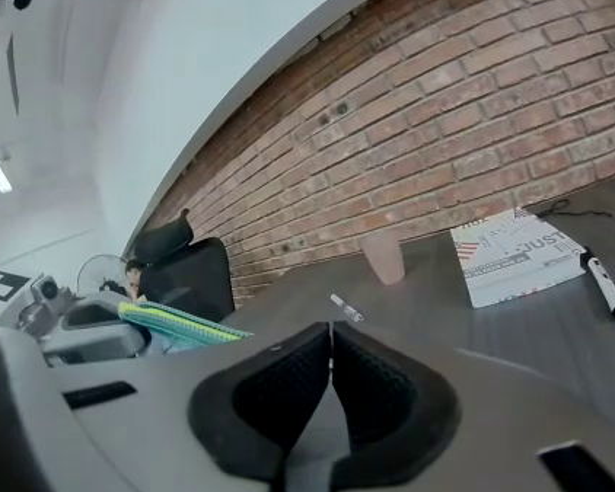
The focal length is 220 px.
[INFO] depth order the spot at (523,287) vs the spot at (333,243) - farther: the spot at (333,243)
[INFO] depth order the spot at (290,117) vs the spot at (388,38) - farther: the spot at (290,117)
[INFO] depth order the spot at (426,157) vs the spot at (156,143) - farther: the spot at (156,143)
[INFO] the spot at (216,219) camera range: 118 centimeters
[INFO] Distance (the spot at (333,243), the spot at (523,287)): 61 centimeters
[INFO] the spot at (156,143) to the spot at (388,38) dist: 125 centimeters
